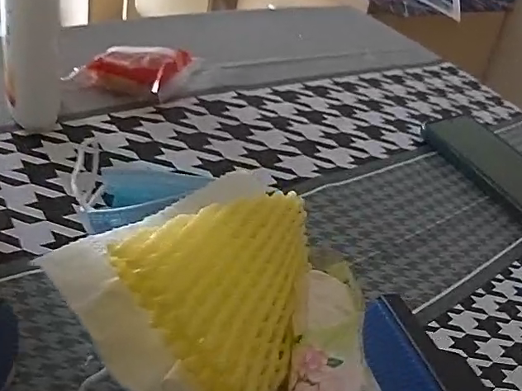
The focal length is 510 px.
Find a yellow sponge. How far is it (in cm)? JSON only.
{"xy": [219, 279], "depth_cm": 16.1}
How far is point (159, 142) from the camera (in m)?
0.343
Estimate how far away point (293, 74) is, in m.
0.453
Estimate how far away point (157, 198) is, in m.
0.242
